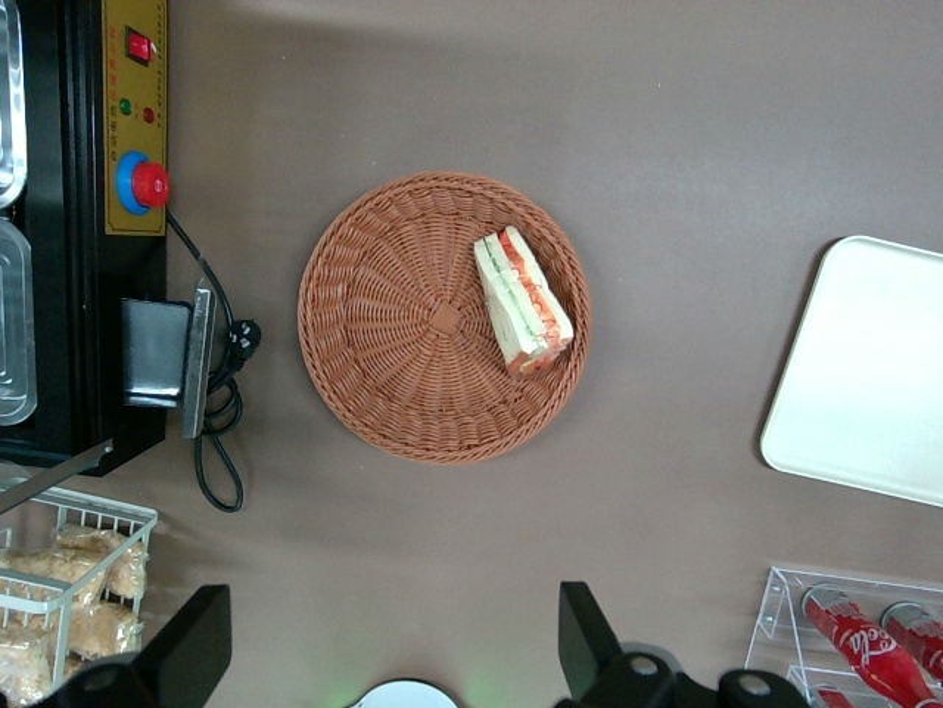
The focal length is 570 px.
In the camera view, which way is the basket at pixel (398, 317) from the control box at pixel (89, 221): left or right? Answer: Right
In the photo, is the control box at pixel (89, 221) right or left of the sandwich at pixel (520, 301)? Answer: Left
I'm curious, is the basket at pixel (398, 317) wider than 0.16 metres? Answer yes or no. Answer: Yes
